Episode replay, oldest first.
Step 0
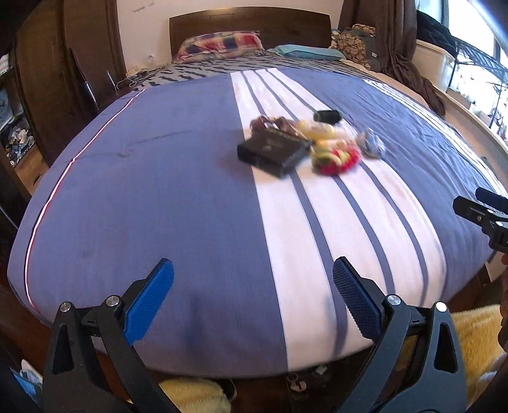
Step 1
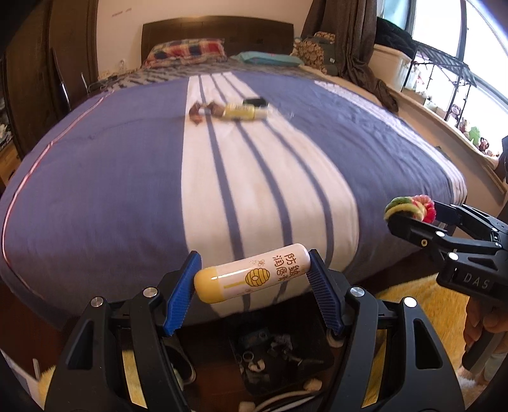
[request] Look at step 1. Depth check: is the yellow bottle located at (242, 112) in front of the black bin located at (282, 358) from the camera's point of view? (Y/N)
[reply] Y
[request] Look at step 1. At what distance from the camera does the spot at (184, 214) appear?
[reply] 18.6 centimeters
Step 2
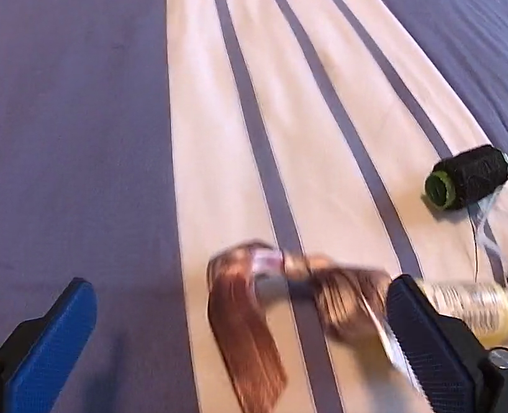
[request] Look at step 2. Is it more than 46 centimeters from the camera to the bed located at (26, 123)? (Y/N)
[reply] N
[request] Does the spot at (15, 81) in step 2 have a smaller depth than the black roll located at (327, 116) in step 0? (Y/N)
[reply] Y
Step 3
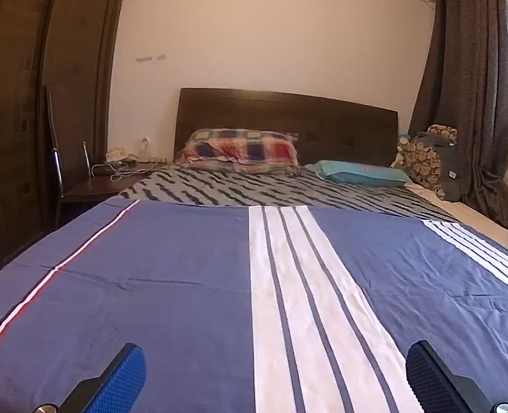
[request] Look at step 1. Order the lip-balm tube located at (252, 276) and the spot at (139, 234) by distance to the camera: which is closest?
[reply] the lip-balm tube located at (252, 276)
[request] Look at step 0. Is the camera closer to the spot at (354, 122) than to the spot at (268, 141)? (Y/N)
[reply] N
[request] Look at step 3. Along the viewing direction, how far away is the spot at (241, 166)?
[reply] 171.4 centimeters
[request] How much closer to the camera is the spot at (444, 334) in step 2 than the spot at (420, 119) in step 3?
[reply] 191.8 centimeters
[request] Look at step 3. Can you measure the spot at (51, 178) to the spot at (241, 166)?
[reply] 104.0 centimeters
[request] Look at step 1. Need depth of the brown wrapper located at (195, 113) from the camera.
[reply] 34.2 centimeters
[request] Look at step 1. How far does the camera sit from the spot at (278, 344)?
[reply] 46.8 centimeters
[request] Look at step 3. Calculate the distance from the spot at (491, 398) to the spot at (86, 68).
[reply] 231.2 centimeters
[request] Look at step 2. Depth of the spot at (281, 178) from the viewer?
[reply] 19.0 centimeters
